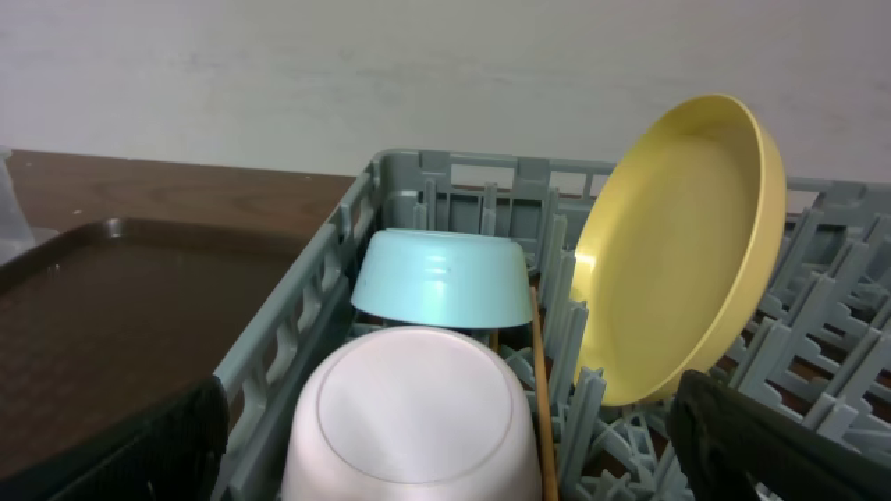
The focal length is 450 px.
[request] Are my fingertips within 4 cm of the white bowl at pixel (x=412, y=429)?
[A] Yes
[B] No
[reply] B
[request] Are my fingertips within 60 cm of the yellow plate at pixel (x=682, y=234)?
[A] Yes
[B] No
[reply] A
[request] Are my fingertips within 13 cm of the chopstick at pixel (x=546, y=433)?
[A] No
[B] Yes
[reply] A
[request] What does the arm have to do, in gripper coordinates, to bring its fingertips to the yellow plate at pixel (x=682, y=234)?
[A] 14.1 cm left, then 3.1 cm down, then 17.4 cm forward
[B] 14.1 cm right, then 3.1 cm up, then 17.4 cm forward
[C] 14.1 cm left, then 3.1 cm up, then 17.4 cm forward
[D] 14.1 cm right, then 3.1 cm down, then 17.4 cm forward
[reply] D
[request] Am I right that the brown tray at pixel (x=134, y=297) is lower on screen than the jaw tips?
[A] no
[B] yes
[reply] A
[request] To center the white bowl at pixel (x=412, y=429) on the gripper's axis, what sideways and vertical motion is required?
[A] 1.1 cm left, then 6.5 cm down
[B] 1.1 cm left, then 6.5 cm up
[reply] A
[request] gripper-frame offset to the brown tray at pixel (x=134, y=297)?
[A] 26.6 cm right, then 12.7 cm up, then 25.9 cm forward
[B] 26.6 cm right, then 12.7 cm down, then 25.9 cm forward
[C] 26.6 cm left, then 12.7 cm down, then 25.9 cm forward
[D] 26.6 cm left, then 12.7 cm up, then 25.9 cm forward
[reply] C
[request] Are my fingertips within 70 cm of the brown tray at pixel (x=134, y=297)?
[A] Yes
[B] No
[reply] A
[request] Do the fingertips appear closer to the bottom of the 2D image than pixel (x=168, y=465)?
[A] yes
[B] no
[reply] B
